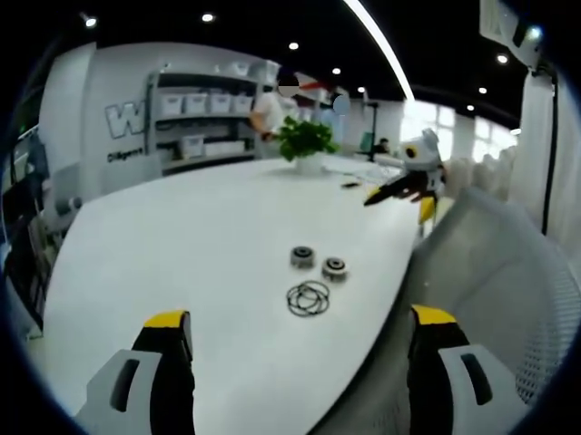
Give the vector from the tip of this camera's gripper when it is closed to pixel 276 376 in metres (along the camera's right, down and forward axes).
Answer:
(-0.023, 0.094, 0.030)

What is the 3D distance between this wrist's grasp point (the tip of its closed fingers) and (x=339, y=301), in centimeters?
15.2

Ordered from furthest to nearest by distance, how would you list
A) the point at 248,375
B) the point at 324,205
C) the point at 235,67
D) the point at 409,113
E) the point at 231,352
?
the point at 409,113
the point at 235,67
the point at 324,205
the point at 231,352
the point at 248,375

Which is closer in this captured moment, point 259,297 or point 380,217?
point 259,297

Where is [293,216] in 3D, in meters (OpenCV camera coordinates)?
(-0.005, -0.016, 0.498)

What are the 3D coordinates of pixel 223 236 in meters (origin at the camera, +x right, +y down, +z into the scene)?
(-0.150, 0.031, 0.383)

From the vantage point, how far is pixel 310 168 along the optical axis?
984 mm

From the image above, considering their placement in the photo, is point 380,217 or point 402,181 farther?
point 380,217

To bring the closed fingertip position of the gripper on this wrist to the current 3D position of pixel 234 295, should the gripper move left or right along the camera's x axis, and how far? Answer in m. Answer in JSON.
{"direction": "left", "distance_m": 0.087}

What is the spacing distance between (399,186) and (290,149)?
70.4 centimetres

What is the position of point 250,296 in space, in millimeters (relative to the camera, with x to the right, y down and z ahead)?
(-62, 102, 245)

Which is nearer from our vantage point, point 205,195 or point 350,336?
point 350,336

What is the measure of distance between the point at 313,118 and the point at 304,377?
13.210 feet

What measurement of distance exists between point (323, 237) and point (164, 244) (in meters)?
0.338

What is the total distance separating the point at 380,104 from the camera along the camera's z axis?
14.003 feet

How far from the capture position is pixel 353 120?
4.660 m

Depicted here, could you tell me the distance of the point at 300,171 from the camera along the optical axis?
101.0 cm

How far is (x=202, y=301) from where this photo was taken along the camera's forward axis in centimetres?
22.5

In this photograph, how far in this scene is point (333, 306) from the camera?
238mm

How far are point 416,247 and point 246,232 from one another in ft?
1.262

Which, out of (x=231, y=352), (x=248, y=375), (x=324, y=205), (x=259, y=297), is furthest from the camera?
(x=324, y=205)

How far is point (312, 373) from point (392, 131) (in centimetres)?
553.7

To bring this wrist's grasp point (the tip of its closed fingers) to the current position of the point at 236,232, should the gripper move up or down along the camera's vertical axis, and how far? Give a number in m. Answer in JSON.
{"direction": "up", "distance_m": 0.037}

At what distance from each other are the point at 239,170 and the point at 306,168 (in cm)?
37.8

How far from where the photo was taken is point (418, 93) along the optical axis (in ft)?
11.364

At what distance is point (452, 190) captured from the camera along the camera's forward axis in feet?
0.974

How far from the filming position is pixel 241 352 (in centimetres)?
16.8
